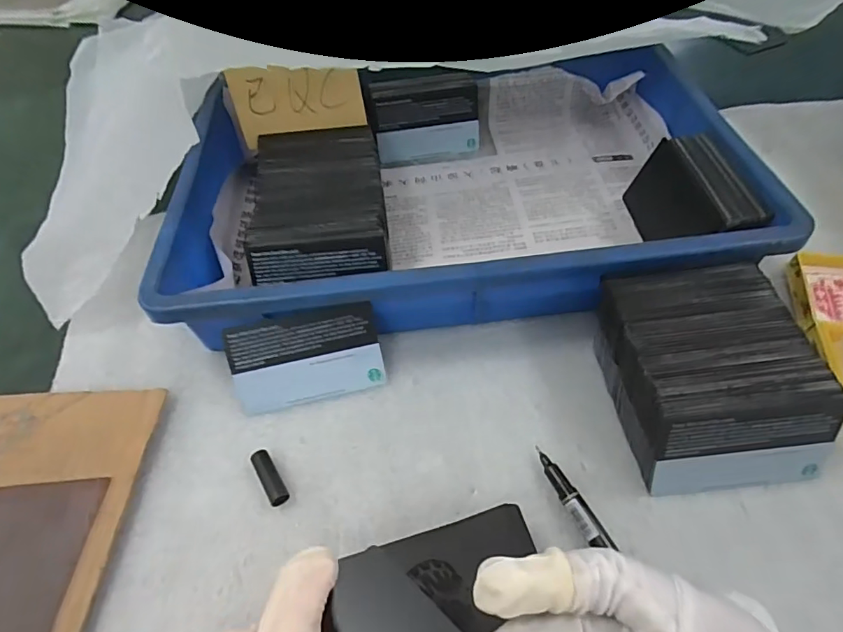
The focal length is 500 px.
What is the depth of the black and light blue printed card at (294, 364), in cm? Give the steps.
Opposite edges: (231, 374), (378, 339)
Physical size ≈ 8.8 cm
Size in the image = √((378 − 231)² + (374 − 339)²) = 151 px
Distance = focal length × physical size / size in the image = 500 × 8.8 / 151 = 29.1 cm
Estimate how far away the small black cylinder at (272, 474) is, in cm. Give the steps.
Opposite edges: (256, 451), (282, 504)
Physical size ≈ 3.1 cm
Size in the image = √((282 − 256)² + (504 − 451)²) = 59 px
Distance = focal length × physical size / size in the image = 500 × 3.1 / 59 = 26.3 cm
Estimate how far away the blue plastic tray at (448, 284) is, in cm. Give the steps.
Opposite edges: (138, 284), (812, 221)
Physical size ≈ 48.5 cm
Size in the image = √((812 − 138)² + (284 − 221)²) = 677 px
Distance = focal length × physical size / size in the image = 500 × 48.5 / 677 = 35.8 cm
